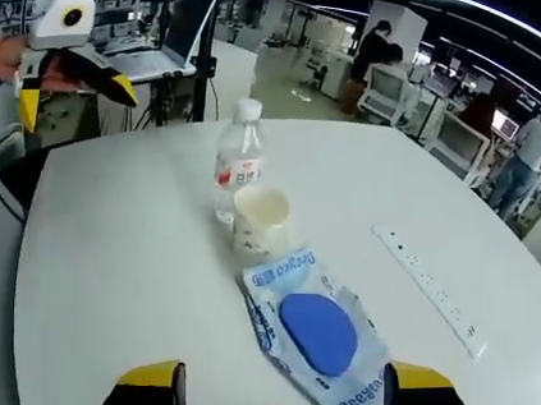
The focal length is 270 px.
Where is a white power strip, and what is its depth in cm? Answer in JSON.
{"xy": [464, 330], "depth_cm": 34.4}
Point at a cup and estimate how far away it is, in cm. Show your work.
Location: (262, 207)
Edges: (260, 185), (262, 260)
Span in the image = sqrt((262 - 260)**2 + (260 - 185)**2) = 75 px
Real span ~ 9.4 cm
Depth = focal length * real span / span in the image = 270 * 9.4 / 75 = 33.8 cm
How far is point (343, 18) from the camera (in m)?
3.718
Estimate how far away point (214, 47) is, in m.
1.731
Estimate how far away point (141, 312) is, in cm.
26.8
